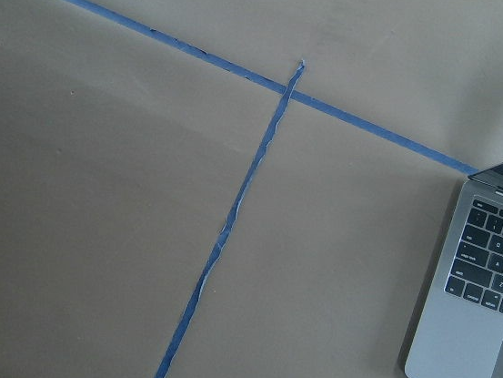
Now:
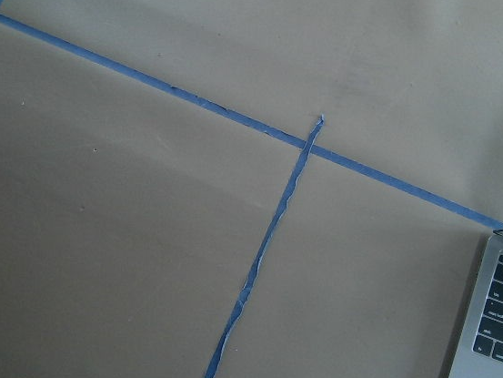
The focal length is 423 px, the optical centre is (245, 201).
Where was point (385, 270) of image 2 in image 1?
[362, 214]
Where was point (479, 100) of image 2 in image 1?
[459, 48]
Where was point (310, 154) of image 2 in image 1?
[290, 99]
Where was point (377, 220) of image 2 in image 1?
[356, 166]
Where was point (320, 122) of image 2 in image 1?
[301, 68]
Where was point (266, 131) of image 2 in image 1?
[246, 76]
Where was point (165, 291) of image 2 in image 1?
[143, 234]
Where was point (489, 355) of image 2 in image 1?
[461, 296]
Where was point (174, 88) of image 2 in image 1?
[153, 31]
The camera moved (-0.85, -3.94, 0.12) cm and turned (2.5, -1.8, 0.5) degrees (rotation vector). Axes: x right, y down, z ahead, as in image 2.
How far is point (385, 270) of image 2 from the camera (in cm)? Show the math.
In image 1: (362, 214)
Lens distortion: small
Without the rotation = (362, 214) rotated by (-2.5, 1.8, -0.5) degrees = (377, 232)
Shift in y = 232 - 270 = -38 px
Pixels from centre = 232 - 201 = 31 px
Depth = (focal length · move down - pixels from centre · move ahead) / shift = (423 · (-3.94) - 31 · 0.12) / (-38) = (-1666.62 - 3.72) / (-38) = -1670.34 / (-38) = 44.0 cm
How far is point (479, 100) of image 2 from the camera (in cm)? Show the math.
In image 1: (459, 48)
Lens distortion: small
Without the rotation = (459, 48) rotated by (-2.5, 1.8, -0.5) degrees = (471, 64)
Shift in y = 64 - 100 = -36 px
Pixels from centre = 64 - 201 = -137 px
Depth = (focal length · move down - pixels from centre · move ahead) / shift = (423 · (-3.94) - (-137) · 0.12) / (-36) = (-1666.62 - (-16.44)) / (-36) = -1650.18 / (-36) = 45.8 cm
